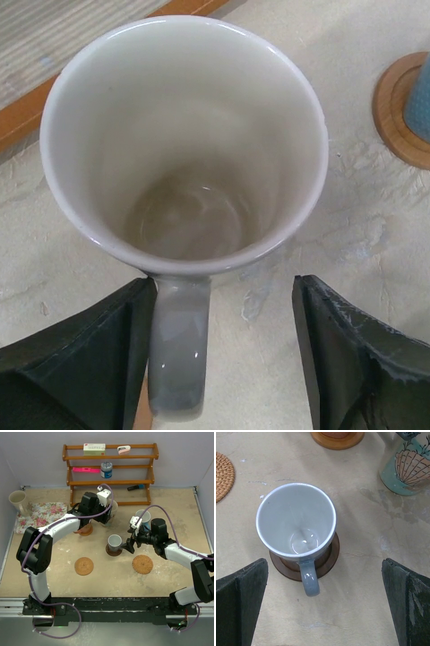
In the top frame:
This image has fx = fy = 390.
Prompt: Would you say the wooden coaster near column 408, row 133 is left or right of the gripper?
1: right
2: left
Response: 1: right

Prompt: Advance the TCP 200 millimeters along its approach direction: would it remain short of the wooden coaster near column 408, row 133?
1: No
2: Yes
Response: 1: No

